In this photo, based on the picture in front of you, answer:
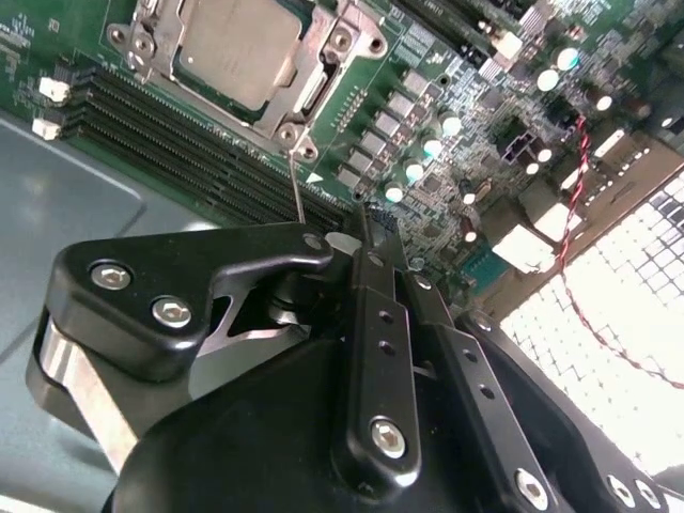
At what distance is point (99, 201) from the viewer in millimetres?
198

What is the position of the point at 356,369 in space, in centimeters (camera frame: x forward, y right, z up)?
(7.6, 0.3, -2.1)

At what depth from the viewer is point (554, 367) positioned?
0.164 metres

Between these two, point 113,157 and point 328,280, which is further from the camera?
point 113,157

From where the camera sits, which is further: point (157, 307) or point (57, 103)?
point (57, 103)

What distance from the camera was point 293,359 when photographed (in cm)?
8.1

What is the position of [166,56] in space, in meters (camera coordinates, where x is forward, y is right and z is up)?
(0.175, -0.073, 0.082)

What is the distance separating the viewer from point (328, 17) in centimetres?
16.2

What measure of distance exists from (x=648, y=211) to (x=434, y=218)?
3.54 inches

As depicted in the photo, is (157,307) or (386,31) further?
(386,31)

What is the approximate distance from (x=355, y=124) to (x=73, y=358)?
152mm

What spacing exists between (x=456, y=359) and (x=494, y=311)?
130mm

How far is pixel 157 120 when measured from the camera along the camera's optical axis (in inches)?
7.72

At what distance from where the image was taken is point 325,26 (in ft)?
0.535

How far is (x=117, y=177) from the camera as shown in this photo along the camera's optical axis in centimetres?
21.3

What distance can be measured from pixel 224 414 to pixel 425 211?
16.9 centimetres

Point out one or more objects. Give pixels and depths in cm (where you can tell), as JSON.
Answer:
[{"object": "cpu cover", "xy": [321, 80], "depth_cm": 17.7}, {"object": "red-black cable", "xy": [576, 190]}, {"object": "thin metal lever rod", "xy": [295, 183], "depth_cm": 20.9}]

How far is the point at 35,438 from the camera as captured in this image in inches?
4.79
